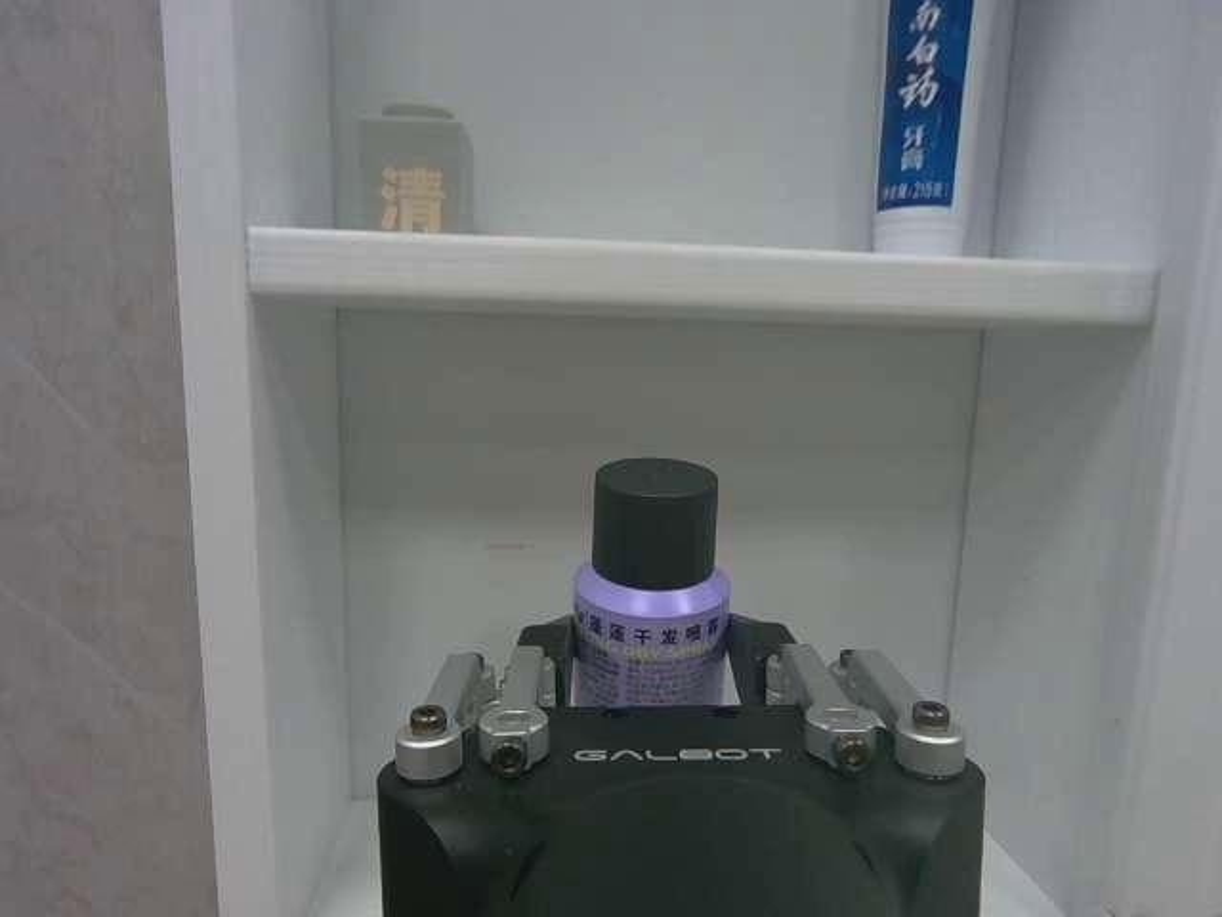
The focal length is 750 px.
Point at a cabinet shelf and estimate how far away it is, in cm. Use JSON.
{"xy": [688, 279], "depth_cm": 20.1}
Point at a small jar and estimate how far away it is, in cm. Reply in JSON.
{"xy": [411, 172], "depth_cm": 22.4}
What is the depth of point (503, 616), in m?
0.302
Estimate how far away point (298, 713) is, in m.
0.218
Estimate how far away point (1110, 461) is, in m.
0.243
